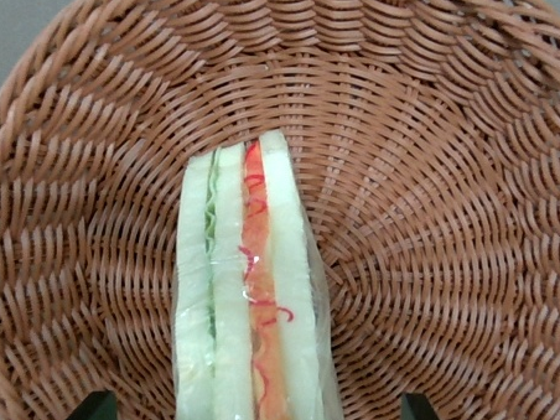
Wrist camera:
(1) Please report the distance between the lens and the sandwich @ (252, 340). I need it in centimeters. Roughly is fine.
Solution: around 15 centimeters
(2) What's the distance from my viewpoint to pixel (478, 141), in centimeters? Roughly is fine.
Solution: around 22 centimeters
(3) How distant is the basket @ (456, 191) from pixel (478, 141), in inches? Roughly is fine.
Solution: around 1 inch
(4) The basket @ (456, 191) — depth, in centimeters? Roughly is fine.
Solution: around 22 centimeters
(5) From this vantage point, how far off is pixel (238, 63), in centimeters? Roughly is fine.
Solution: around 23 centimeters
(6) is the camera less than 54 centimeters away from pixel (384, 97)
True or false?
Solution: true
